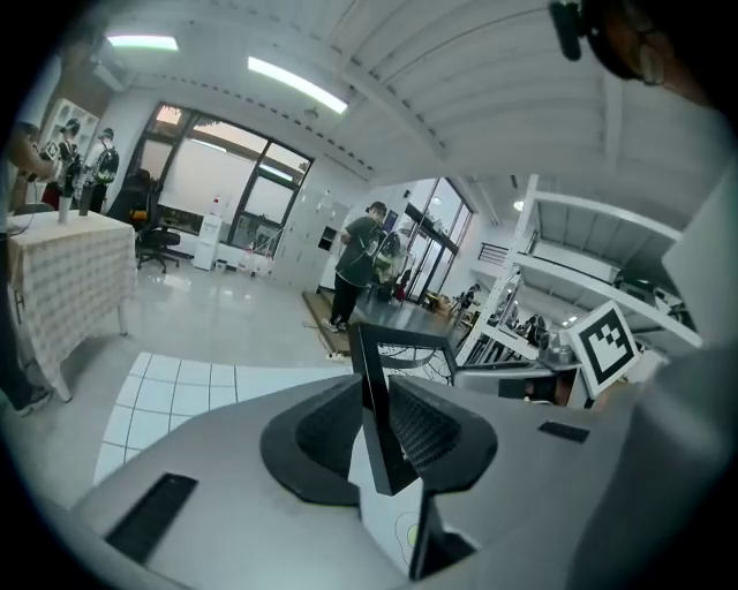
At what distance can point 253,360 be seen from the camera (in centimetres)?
126.7

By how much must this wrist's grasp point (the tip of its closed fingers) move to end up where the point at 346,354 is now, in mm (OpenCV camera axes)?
(-302, 617, 1711)

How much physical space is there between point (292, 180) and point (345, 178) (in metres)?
1.071

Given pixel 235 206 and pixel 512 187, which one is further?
pixel 512 187

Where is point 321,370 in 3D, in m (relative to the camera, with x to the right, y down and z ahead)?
(-0.144, 0.214, 0.445)

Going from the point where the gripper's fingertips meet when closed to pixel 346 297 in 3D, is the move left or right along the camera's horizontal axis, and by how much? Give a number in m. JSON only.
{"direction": "left", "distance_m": 0.337}

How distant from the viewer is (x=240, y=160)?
7.394 feet

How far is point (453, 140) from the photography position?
163.0cm

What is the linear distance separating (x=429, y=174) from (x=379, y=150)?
1017 millimetres

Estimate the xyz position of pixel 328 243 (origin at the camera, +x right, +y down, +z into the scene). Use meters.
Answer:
(-0.839, -0.910, 3.094)

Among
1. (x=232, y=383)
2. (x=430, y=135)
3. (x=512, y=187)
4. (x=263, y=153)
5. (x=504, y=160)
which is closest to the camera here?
(x=232, y=383)

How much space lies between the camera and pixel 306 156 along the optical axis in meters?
2.778

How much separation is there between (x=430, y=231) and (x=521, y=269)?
15.981 feet

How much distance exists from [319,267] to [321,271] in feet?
0.242

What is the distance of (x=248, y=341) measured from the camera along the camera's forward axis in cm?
142.8

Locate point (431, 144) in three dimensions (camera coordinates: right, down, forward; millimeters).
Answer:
(733, -1874, 1743)

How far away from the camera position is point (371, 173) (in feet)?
10.929

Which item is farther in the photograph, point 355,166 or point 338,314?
point 355,166

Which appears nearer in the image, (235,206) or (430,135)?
(430,135)

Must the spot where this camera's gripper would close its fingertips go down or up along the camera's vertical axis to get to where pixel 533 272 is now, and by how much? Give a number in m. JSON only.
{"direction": "up", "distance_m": 0.177}

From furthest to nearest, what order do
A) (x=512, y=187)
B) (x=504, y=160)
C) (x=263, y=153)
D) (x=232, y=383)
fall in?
(x=512, y=187) > (x=263, y=153) > (x=504, y=160) > (x=232, y=383)

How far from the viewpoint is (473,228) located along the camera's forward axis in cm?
624.1

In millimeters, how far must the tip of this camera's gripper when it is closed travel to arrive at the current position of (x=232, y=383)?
357

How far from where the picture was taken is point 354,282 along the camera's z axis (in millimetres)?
2028

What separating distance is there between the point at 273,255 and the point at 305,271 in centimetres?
88.1

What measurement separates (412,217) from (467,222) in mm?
3032

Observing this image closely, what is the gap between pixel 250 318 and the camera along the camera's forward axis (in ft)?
5.768
